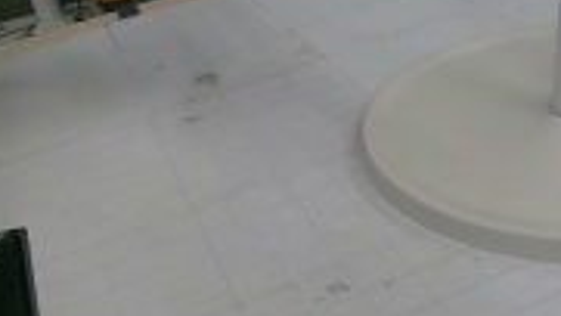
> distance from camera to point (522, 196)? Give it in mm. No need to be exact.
281 millimeters
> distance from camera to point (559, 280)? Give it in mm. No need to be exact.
250 millimeters
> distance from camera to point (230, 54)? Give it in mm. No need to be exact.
515 millimeters
